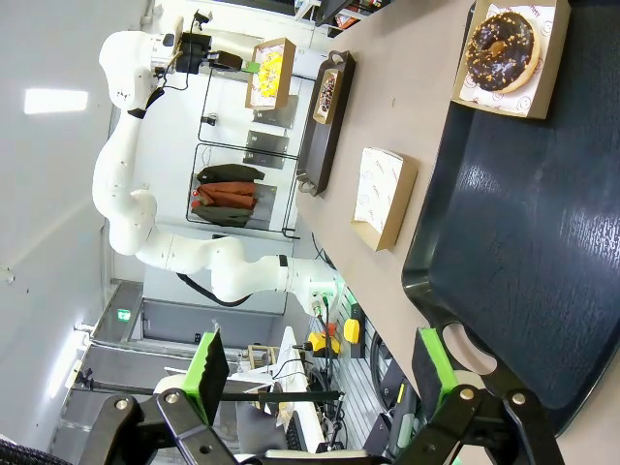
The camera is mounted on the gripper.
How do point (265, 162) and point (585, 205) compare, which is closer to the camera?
Point (585, 205).
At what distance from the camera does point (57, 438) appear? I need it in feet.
About 7.2 feet.
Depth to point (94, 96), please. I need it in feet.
About 8.5 feet.
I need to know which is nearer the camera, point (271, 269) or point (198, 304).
Point (271, 269).
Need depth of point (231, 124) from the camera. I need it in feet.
About 13.0 feet.
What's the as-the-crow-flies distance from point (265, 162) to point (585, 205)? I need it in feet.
About 13.7 feet.
